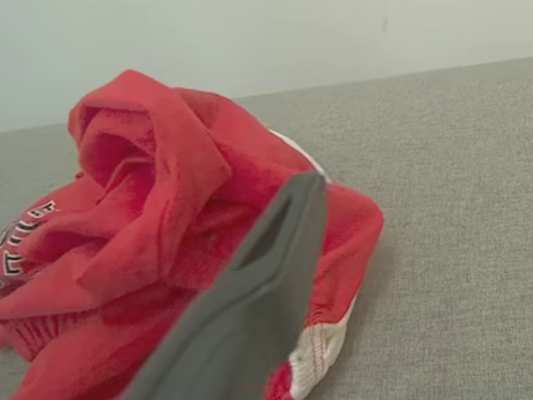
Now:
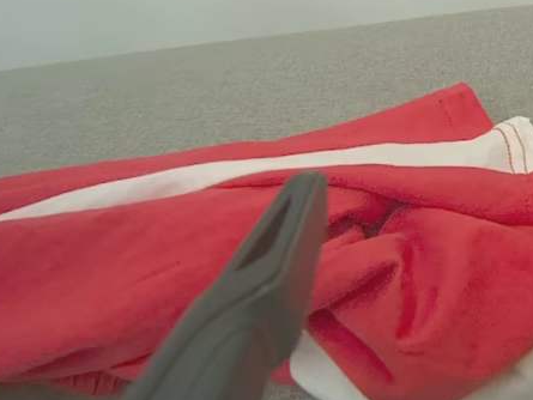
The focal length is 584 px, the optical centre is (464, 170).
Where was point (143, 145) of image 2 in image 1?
hidden
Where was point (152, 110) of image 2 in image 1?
hidden
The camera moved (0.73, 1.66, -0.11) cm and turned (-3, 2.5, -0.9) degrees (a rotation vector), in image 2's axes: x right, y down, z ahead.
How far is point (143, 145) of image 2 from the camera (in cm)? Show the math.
Same point in image 1: hidden, so can't triangulate
Depth by eye ≈ 33.0 cm
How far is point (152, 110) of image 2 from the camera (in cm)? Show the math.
Same point in image 1: hidden, so can't triangulate
Depth by eye ≈ 36.6 cm
